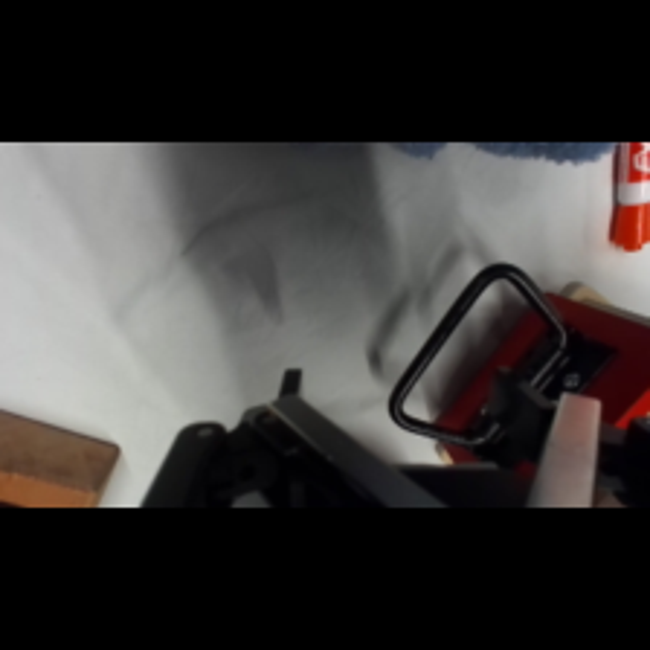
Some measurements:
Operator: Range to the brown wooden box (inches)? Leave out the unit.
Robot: 7.6
